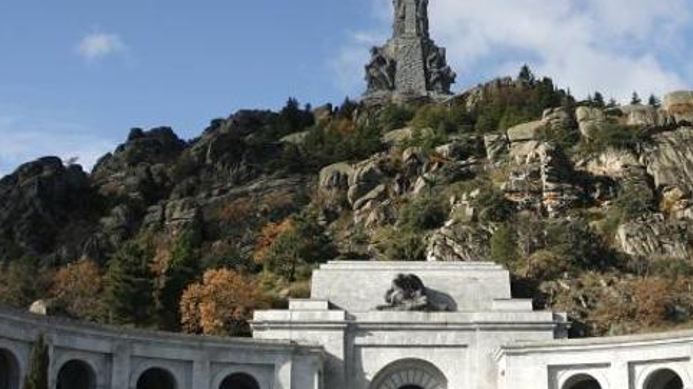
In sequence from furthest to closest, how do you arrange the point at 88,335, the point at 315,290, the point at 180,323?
the point at 180,323 → the point at 315,290 → the point at 88,335

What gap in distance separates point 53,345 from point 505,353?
1984cm

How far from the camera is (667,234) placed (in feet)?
245

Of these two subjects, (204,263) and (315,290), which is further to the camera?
(204,263)

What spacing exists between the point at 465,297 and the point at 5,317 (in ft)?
75.4

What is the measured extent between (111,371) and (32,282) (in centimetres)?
3817

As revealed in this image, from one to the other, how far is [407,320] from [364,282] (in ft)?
13.4

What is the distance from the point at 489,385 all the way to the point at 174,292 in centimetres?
2451

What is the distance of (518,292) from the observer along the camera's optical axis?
68.9 meters

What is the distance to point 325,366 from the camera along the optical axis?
48754 millimetres

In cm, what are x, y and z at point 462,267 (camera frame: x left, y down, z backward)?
(-611, 387, -5367)

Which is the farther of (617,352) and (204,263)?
(204,263)

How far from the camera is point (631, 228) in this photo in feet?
246

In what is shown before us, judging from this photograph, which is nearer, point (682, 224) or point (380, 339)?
point (380, 339)

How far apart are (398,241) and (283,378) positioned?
111 feet

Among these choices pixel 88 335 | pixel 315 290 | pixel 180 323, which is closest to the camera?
pixel 88 335

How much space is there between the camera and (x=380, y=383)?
49.2m

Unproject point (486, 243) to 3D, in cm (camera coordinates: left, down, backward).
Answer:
(-1045, 365, -7573)

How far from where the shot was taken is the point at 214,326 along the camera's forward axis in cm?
6227

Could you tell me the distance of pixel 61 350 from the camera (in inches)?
1648

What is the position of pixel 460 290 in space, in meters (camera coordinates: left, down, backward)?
(-5.94, 5.00, -52.77)

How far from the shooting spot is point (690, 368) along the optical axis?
141 feet

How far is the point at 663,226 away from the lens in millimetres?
75703
